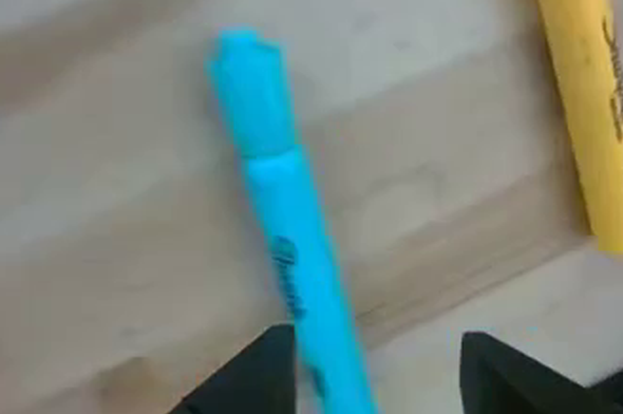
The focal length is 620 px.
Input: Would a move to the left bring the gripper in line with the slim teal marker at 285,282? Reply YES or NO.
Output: YES
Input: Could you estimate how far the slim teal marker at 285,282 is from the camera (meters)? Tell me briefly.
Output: Roughly 0.163 meters from the viewpoint.
